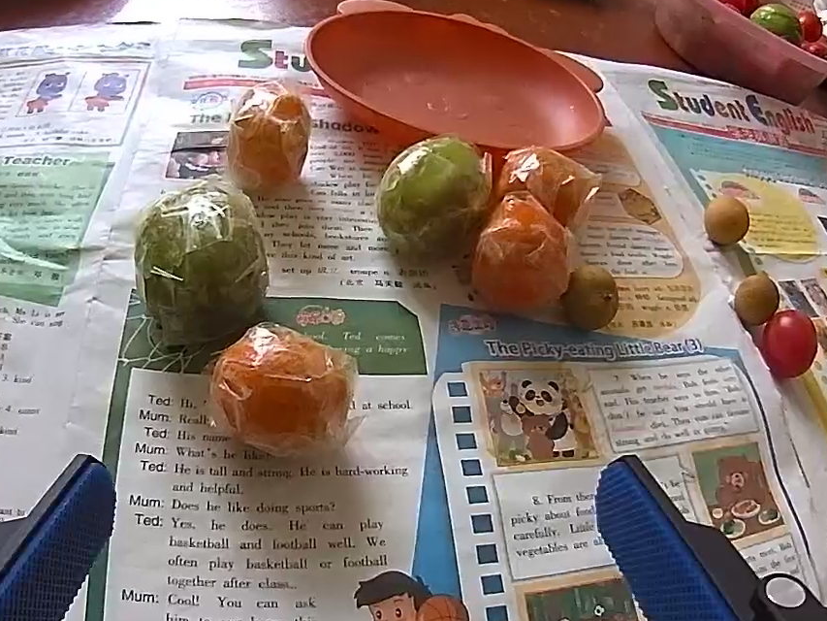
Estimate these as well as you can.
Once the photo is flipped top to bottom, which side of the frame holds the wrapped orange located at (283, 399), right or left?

Left.

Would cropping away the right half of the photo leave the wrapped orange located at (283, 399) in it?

Yes.

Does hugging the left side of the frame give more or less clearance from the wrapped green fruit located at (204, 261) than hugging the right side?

Less.

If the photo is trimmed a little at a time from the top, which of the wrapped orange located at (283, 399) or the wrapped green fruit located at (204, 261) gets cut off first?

The wrapped green fruit.

